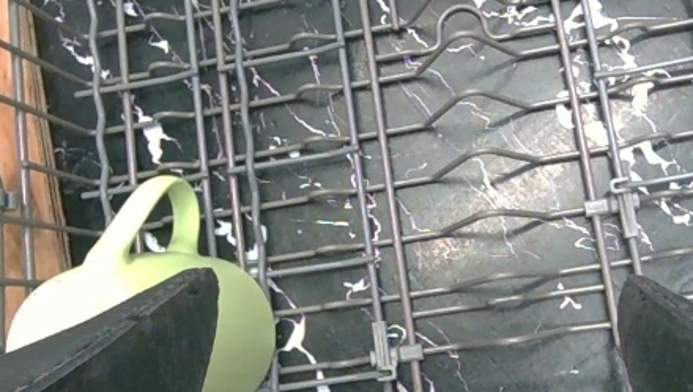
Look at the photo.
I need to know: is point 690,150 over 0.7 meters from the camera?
no
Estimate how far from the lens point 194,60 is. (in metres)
0.388 meters
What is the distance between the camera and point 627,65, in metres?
0.339 meters
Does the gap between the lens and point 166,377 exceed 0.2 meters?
no
